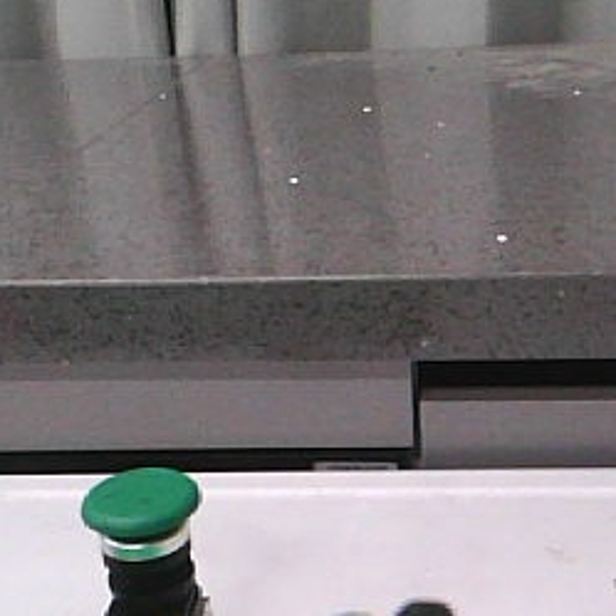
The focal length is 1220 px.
<question>Scanning this image right to left, as in Arabic, would you reach the green button at (142, 503) after or before the centre?</question>
<answer>After.</answer>
<question>Would the green button at (142, 503) get closer to the centre if the camera's view shifted right?</question>
<answer>No.</answer>
